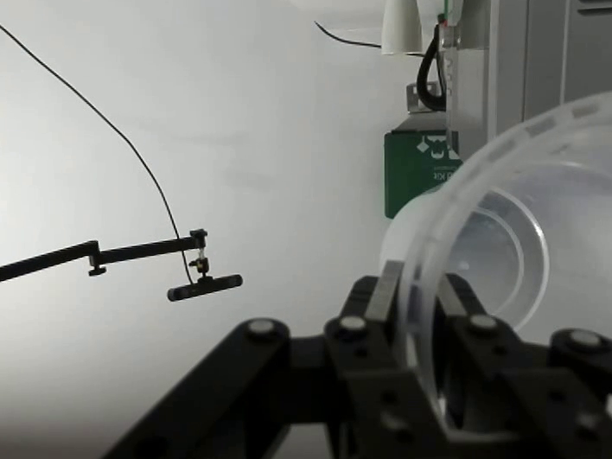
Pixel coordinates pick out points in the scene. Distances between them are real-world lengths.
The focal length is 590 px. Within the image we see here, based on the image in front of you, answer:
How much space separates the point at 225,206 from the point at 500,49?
1500 mm

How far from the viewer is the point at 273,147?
1908 millimetres

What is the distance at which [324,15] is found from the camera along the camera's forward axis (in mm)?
1329

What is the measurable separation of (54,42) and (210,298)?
3.181ft

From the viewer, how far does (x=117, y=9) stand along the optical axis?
181.0 centimetres

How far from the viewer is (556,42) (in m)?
0.519

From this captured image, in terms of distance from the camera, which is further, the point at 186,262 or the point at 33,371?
the point at 33,371

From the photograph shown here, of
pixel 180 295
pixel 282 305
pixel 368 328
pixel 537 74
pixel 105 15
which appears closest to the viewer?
pixel 368 328

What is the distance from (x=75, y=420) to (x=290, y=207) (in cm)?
111.4

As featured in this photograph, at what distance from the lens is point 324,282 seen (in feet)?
6.612

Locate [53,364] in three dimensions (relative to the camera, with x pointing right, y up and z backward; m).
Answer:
(-0.901, -0.481, -2.090)

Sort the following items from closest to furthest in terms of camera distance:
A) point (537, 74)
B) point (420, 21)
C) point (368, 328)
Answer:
point (368, 328) → point (537, 74) → point (420, 21)

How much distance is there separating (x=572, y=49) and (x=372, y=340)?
19.13 inches

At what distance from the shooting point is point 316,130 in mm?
1893

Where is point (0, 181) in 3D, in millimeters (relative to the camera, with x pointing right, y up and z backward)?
(-1017, 158, -1937)

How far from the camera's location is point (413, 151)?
6.042 feet

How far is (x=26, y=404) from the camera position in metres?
2.127

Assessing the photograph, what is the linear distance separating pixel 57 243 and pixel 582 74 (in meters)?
1.833

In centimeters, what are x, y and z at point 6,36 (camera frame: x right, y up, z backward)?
(-94.5, 60.9, -183.1)

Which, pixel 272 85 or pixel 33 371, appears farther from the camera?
pixel 33 371

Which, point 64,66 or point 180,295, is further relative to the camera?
point 64,66

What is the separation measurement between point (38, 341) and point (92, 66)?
0.974 m

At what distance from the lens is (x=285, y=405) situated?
4.97 inches
